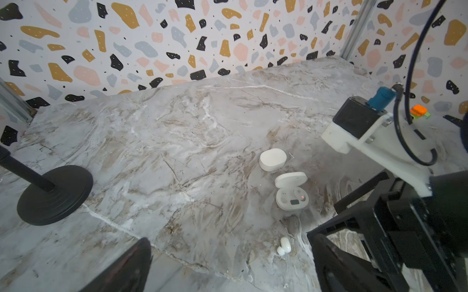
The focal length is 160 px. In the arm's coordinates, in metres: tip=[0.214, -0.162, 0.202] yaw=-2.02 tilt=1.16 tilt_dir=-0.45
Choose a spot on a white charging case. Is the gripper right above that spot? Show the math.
White charging case: at (291, 196)
Going straight down, the gripper lands at: (226, 280)
Offset right in the image ≈ 0.121 m
Offset up in the image ≈ 0.118 m
Image right, in the arm's axes = (cos(yaw), sin(yaw)) = (cos(-2.02), sin(-2.02)) = (-0.434, -0.901)
Image up, in the arm's axes = (-sin(yaw), cos(yaw)) = (0.901, -0.434)
Move = offset right * image right + offset up * image up = 0.121 * (-0.434, -0.901) + 0.118 * (0.901, -0.434) = (0.054, -0.160) m
New position = tip + move = (0.214, -0.162) + (0.054, -0.160) = (0.268, -0.322) m
Length of the move = sqrt(0.054^2 + (-0.160)^2) = 0.169 m
Lined up (within 0.02 m)? 0.169 >= 0.02, so no
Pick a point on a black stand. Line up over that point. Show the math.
Black stand: at (57, 192)
Going straight down, the gripper lands at: (226, 280)
Offset right in the image ≈ -0.320 m
Offset up in the image ≈ 0.127 m
Image right, in the arm's axes = (cos(yaw), sin(yaw)) = (cos(-2.02), sin(-2.02)) = (-0.434, -0.901)
Image up, in the arm's axes = (-sin(yaw), cos(yaw)) = (0.901, -0.434)
Move = offset right * image right + offset up * image up = -0.320 * (-0.434, -0.901) + 0.127 * (0.901, -0.434) = (0.253, 0.233) m
New position = tip + move = (0.214, -0.162) + (0.253, 0.233) = (0.467, 0.071) m
Length of the move = sqrt(0.253^2 + 0.233^2) = 0.344 m
Lined up already (within 0.02 m)? 0.344 >= 0.02, so no
